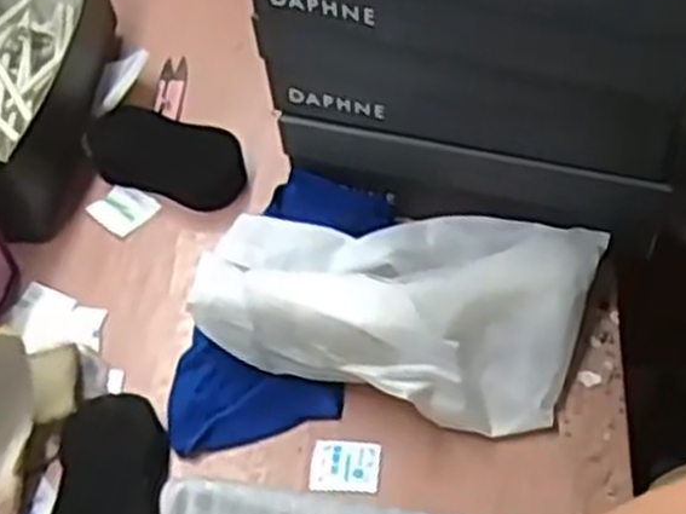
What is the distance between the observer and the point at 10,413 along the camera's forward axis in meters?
0.656

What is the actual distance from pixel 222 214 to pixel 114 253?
9.0cm

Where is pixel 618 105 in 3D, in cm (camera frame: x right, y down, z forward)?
(18.3, -10.0, 61.6)

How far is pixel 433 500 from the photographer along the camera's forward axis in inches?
26.09

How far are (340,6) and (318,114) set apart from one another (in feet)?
0.384

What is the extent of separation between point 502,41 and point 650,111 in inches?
4.37

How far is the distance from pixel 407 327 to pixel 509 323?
0.254 feet

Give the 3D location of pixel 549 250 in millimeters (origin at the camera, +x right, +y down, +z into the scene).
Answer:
(153, -5, 696)

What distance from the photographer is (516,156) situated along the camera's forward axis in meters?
0.694

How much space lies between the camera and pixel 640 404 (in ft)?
4.724

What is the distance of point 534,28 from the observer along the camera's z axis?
22.84 inches

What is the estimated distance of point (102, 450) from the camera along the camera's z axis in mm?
668

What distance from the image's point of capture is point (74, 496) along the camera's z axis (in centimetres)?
64.6

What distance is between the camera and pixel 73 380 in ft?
2.293

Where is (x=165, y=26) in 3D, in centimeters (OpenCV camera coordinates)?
(-18.2, -24.3, 102.3)

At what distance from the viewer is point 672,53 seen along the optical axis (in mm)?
568

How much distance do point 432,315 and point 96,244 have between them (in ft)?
0.965

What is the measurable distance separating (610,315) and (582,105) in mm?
181
